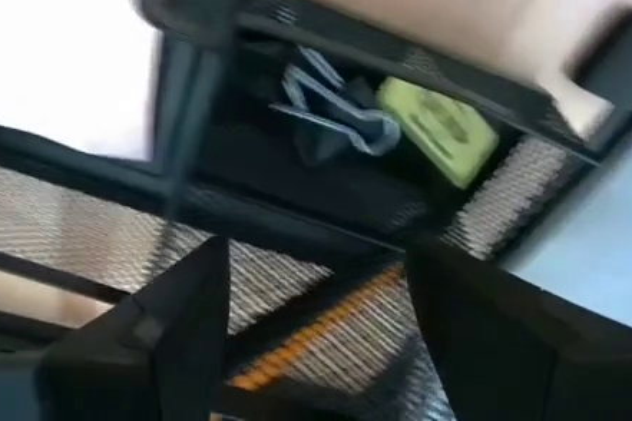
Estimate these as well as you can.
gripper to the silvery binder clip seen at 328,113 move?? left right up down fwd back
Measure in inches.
Right by 0.3 inches / up by 0.9 inches / forward by 1.8 inches.

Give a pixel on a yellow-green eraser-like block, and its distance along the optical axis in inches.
439,132, 5.4 inches

